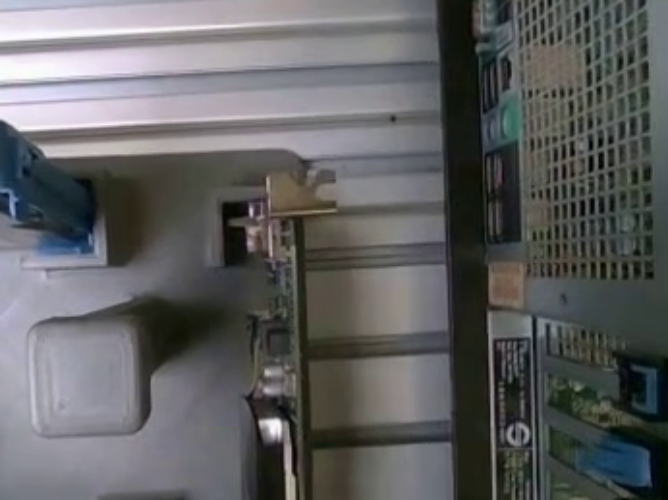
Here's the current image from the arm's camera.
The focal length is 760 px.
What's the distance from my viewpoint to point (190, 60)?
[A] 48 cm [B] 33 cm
B
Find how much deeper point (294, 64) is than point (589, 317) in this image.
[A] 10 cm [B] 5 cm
A
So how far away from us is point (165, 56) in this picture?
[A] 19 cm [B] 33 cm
B
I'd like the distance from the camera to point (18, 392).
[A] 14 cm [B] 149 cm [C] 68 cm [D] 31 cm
D
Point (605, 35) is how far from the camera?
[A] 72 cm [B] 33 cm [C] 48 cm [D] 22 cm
D
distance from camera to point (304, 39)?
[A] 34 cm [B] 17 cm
A
